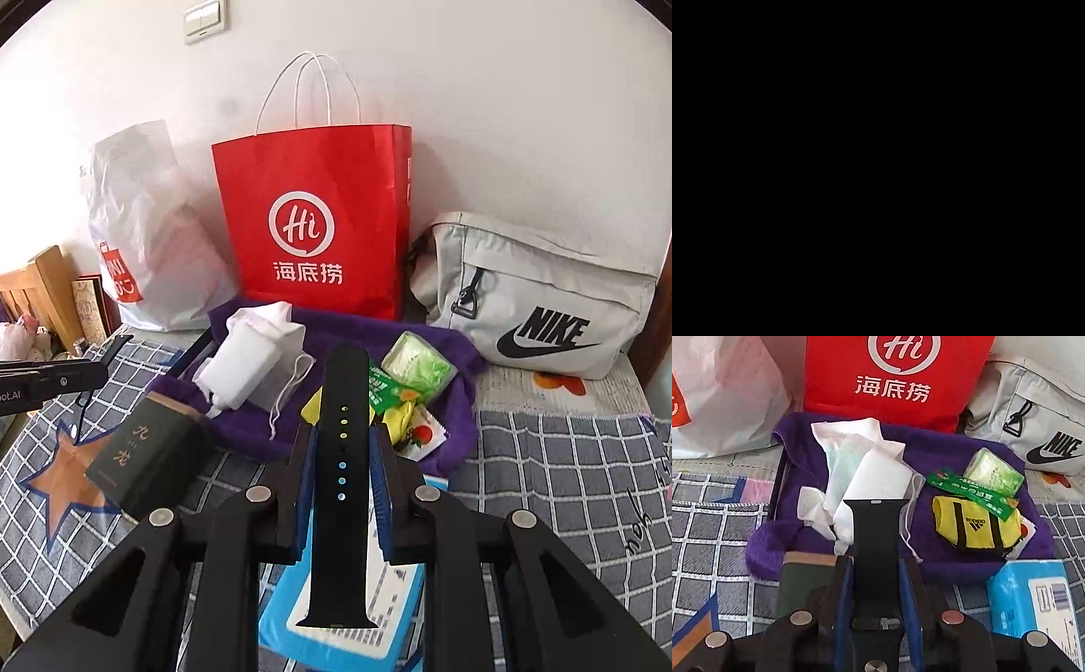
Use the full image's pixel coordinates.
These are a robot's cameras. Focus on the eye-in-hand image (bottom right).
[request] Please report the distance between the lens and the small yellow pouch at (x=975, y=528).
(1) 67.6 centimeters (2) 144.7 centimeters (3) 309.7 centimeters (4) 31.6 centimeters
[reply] (4)
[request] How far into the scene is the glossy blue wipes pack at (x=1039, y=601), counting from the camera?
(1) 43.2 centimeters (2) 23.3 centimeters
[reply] (2)
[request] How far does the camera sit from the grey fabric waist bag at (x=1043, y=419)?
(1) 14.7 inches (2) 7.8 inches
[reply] (1)
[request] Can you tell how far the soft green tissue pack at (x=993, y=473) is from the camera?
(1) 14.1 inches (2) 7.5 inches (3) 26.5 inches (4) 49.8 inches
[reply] (1)
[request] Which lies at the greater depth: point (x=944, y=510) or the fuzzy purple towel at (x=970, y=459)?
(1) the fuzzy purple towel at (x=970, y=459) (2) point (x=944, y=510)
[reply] (1)
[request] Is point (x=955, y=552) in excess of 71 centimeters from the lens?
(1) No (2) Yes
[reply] (1)
